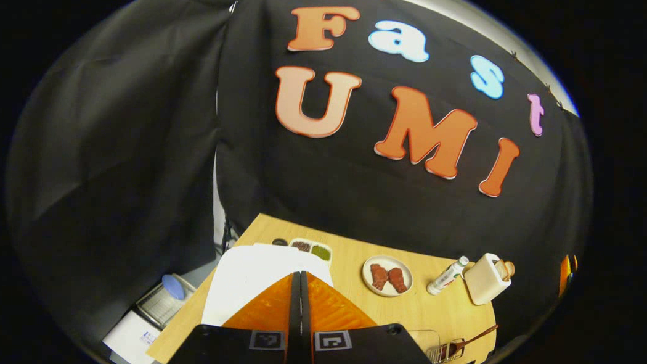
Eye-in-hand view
Need to know if the point at (405, 236) is further from the camera than the point at (366, 330).

Yes.

How far is it from the point at (361, 110) over to the point at (405, 236)? A rough figure will do. Use a full sentence.

The distance from the point at (361, 110) to the point at (405, 236) is 63 cm.

For the point at (443, 227) and the point at (161, 244), whose distance to the camera is larger? Use a full sentence.

Comparing how far the point at (443, 227) and the point at (161, 244) are from the camera, the farther is the point at (443, 227).

